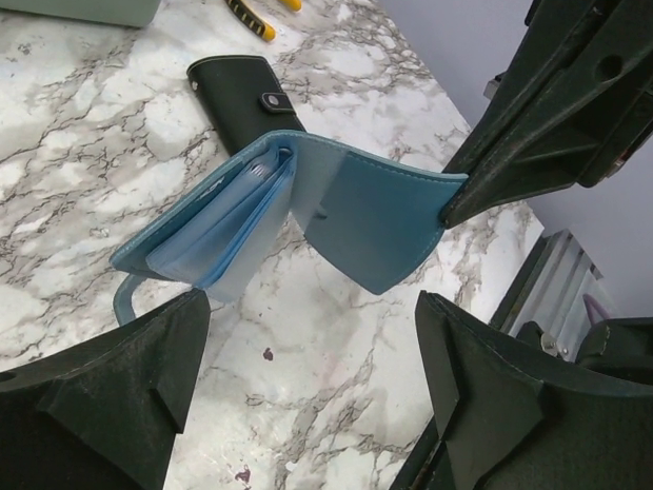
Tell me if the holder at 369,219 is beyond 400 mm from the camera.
nope

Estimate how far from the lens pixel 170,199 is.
307 mm

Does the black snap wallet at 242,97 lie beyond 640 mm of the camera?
nope

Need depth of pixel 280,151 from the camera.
168 mm

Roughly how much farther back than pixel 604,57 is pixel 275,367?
152 mm

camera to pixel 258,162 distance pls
162 mm

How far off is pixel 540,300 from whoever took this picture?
518 mm

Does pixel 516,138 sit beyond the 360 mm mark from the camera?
nope

